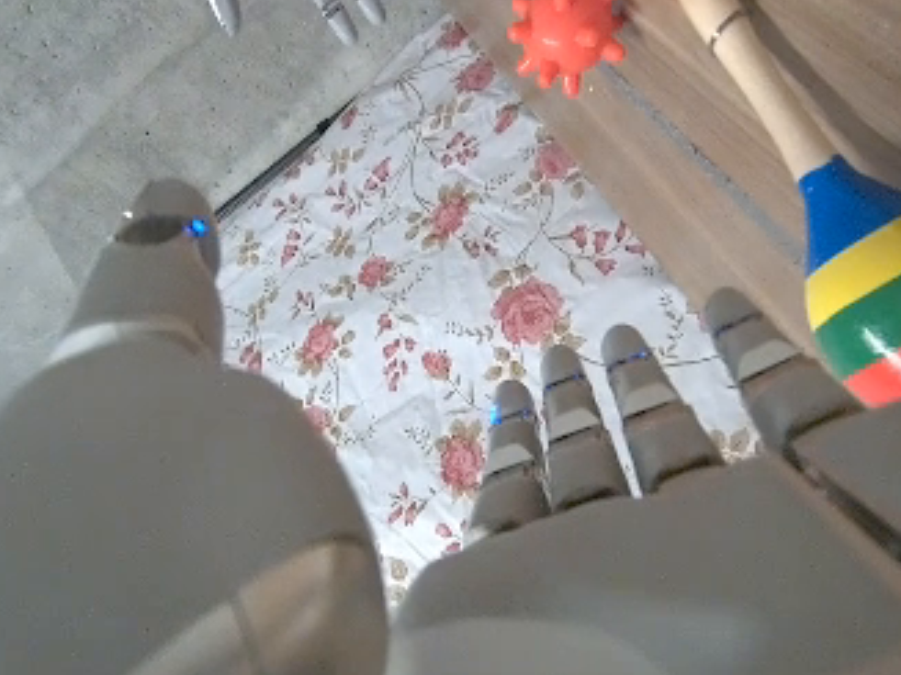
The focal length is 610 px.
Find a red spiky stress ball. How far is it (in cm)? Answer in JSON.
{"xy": [568, 23], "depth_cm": 33.3}
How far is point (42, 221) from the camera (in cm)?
100.4
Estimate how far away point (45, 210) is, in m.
1.00
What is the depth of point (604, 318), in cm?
67.7
